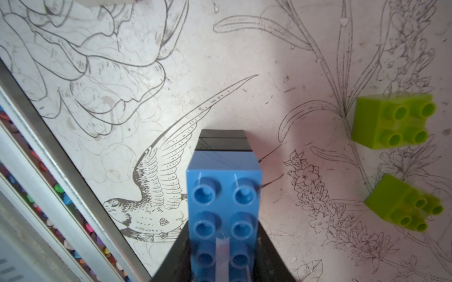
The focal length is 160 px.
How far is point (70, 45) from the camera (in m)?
0.102
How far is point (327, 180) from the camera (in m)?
0.135
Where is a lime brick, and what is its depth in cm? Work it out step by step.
Pixel: (391, 120)
Opposite edges: (392, 97), (395, 147)
Size in pixels = √((395 − 392)² + (147 − 97)²) = 50 px
Real size ≈ 3.0 cm
Distance from the camera = focal length × real size / size in pixels = 160 × 3.0 / 50 = 9.6 cm
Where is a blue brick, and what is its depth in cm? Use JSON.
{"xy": [223, 190], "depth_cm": 6.7}
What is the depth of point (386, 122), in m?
0.100
